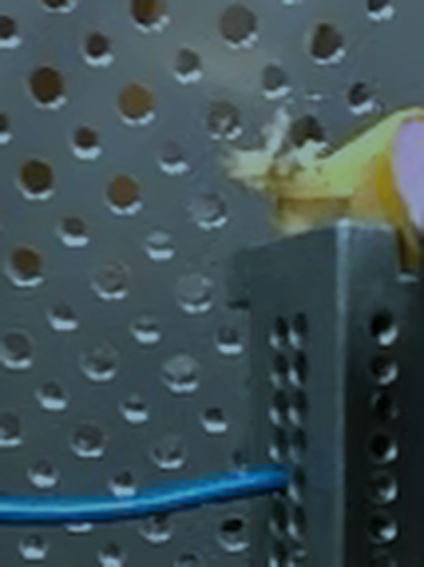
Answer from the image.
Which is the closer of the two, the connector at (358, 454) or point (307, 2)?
the connector at (358, 454)
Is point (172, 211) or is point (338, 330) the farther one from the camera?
point (172, 211)
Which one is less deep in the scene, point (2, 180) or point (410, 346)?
point (410, 346)
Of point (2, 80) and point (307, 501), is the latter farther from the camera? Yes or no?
no
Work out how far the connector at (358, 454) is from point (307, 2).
approximately 0.181 metres
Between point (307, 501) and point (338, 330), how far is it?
approximately 0.017 metres
